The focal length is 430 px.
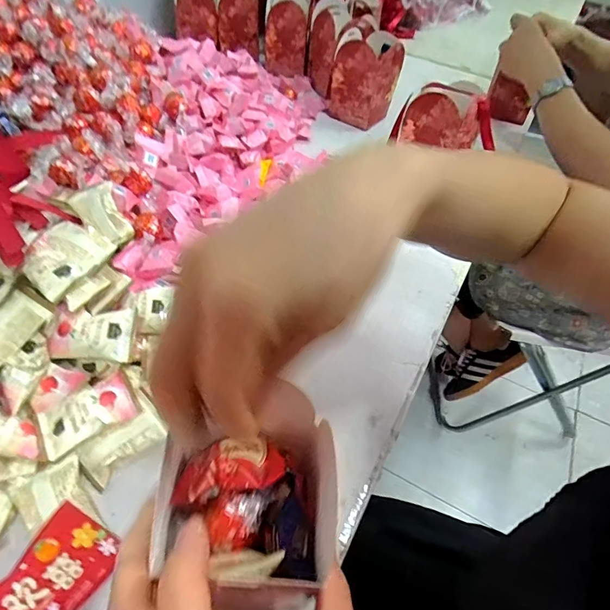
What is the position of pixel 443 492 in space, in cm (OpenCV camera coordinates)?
(33.8, 46.0, 106.1)

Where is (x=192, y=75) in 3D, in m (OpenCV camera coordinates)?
(-0.151, -0.307, 0.580)

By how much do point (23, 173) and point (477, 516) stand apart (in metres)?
1.114

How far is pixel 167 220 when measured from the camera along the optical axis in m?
0.435

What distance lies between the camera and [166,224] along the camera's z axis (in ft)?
1.441

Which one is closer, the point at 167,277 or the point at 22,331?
the point at 22,331

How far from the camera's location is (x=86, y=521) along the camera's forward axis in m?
0.283

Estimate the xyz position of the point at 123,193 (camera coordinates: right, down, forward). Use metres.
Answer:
(-0.182, -0.112, 0.433)

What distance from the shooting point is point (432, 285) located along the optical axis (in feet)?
1.565

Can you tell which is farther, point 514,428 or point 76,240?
point 514,428

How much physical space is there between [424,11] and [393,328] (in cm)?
103.8

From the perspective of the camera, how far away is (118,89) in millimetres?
493

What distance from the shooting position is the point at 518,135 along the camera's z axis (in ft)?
2.577

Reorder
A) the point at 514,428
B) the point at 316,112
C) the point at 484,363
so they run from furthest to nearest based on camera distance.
the point at 514,428 → the point at 484,363 → the point at 316,112

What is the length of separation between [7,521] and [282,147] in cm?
47.6

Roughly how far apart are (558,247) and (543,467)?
1057 mm

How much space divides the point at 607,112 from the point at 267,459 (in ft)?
3.922

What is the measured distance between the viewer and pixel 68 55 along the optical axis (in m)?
0.539

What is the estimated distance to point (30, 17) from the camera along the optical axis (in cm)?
54.9

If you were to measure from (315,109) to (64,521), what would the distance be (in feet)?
2.191

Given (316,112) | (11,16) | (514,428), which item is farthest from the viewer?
(514,428)

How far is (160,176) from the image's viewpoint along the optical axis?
465 mm

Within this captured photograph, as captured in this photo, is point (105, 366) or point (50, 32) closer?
point (105, 366)
